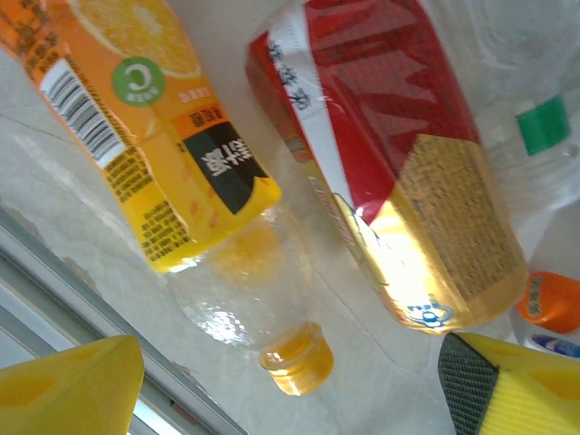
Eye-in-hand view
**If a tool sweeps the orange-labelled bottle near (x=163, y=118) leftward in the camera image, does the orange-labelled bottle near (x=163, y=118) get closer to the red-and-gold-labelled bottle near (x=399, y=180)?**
no

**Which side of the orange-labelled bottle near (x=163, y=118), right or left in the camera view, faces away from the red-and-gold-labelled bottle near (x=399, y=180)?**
left

